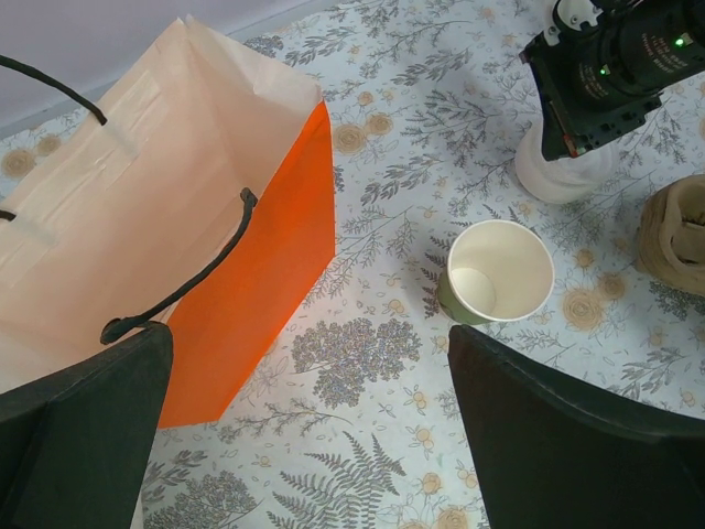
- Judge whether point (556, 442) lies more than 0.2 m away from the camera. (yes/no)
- no
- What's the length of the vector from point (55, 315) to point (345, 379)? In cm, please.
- approx. 27.1 cm
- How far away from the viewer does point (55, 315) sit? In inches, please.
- approx. 12.2 in
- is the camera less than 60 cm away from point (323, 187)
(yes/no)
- yes
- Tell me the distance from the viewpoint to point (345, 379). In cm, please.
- approx. 47.9 cm
